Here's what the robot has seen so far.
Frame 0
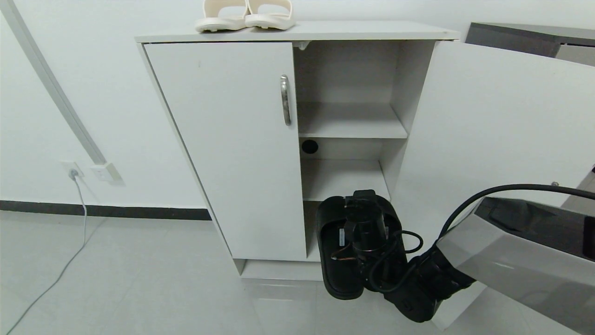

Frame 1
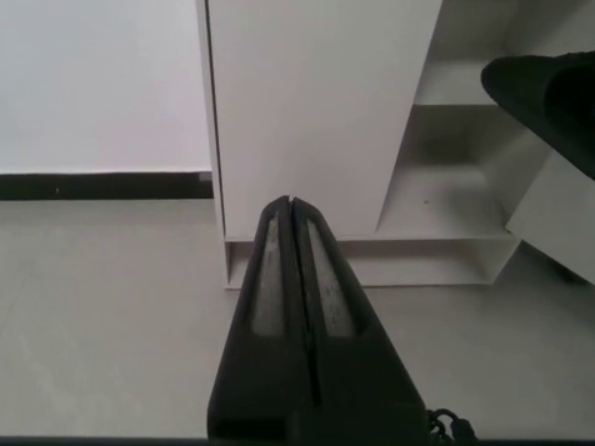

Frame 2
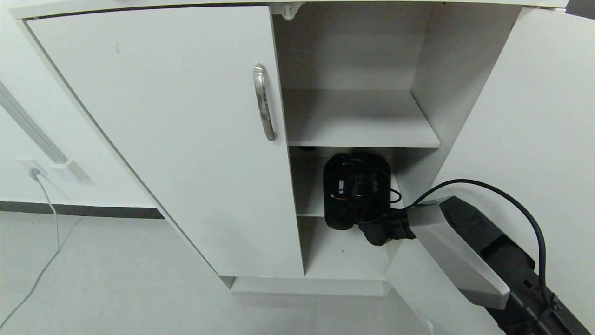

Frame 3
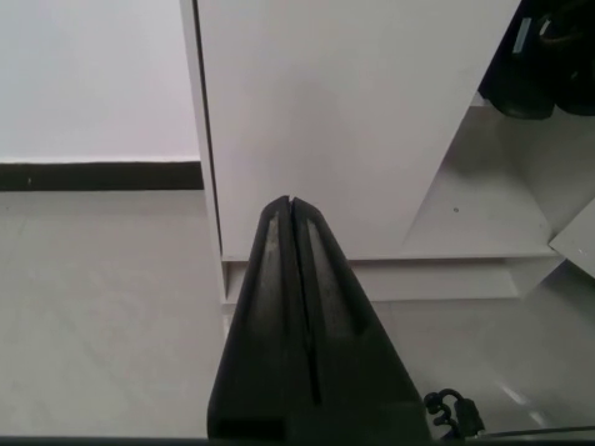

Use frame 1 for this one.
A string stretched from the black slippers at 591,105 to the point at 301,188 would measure 29.2cm.
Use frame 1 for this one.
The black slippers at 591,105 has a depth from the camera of 31.1cm.
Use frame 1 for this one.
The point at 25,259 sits 65.6cm from the camera.
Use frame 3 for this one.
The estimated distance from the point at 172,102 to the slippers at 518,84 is 42.4cm.
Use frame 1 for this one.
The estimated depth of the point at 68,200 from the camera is 75.4cm.
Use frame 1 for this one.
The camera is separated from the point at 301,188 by 51.6cm.
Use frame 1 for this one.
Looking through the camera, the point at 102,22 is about 57.4cm away.
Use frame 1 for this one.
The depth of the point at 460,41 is 64.4cm.
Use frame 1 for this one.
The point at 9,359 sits 53.6cm from the camera.
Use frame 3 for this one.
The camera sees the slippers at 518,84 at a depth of 39.0cm.
